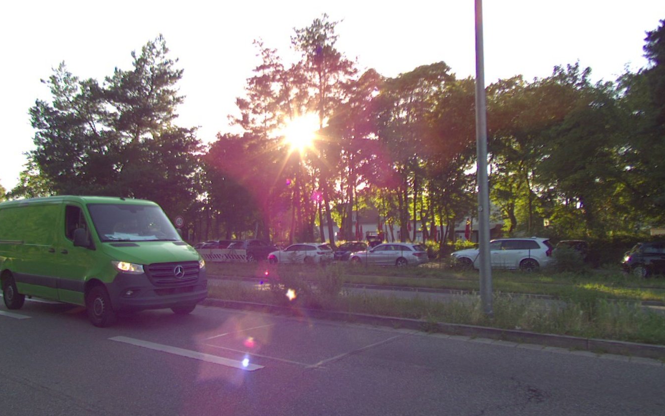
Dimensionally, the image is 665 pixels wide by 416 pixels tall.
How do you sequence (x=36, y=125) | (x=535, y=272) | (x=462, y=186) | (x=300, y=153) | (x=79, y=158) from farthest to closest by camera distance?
(x=300, y=153) → (x=462, y=186) → (x=79, y=158) → (x=36, y=125) → (x=535, y=272)

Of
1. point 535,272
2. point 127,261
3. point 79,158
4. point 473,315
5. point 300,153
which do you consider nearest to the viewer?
point 473,315

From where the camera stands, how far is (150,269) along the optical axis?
28.7 ft

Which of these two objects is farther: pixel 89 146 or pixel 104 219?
pixel 89 146

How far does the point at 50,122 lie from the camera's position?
29074mm

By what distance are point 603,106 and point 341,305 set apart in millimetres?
28456

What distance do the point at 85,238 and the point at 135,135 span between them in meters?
26.4

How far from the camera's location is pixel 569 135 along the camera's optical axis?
104ft

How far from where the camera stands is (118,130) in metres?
31.5

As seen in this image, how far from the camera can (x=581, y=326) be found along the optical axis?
704cm

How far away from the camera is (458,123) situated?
127ft

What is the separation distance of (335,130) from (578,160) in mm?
17387

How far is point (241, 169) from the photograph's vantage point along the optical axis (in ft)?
163

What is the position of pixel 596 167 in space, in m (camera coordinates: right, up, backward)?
(13.40, 1.96, -27.57)

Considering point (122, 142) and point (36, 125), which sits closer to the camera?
point (36, 125)

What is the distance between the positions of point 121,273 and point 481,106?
655cm

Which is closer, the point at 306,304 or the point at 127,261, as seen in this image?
the point at 127,261

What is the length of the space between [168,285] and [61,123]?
25.5m

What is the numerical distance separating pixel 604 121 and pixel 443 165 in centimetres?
1341

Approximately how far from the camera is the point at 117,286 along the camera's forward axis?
811 cm

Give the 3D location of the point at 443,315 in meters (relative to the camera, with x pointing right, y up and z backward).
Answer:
(1.76, -1.69, -8.25)

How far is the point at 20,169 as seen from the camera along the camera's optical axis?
43.0 meters

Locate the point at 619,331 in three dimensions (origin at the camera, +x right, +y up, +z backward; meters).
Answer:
(3.70, -1.57, -6.94)
